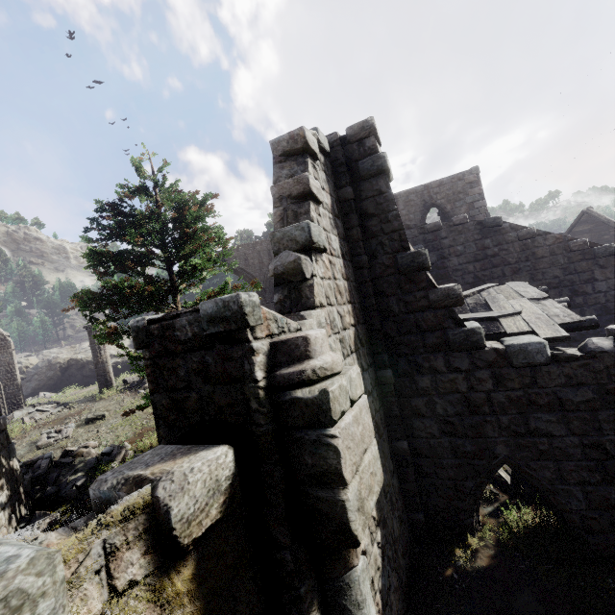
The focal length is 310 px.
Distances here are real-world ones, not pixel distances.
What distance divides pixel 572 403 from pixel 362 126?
729cm

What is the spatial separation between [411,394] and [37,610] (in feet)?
22.5

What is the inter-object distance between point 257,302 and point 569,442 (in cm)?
689

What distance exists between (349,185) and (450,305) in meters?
3.55

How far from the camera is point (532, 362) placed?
19.8ft

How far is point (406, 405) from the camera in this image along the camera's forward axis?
7137 mm

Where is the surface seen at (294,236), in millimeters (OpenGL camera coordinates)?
(-207, 1125, -4898)

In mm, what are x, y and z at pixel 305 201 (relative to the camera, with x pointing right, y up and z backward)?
(-42, 1849, -5355)

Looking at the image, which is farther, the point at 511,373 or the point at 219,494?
the point at 511,373

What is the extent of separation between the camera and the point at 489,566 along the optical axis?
20.1 feet

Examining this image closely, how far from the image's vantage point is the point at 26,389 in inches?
1188

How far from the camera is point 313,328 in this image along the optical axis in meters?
3.58

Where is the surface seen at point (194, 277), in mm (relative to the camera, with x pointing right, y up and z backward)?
(-4329, 1160, -11789)

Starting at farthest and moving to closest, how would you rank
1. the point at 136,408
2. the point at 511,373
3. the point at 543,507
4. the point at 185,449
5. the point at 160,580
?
1. the point at 136,408
2. the point at 543,507
3. the point at 511,373
4. the point at 185,449
5. the point at 160,580

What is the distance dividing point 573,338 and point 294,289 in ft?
47.2

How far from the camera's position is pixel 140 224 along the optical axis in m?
10.1

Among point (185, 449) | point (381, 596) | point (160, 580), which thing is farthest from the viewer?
point (381, 596)

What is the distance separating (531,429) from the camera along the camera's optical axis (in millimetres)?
6148

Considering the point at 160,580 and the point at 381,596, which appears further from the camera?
the point at 381,596

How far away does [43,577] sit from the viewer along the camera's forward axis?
4.13 ft

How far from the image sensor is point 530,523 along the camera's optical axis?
683 cm

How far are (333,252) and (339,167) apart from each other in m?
2.57

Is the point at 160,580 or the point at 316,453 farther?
the point at 316,453
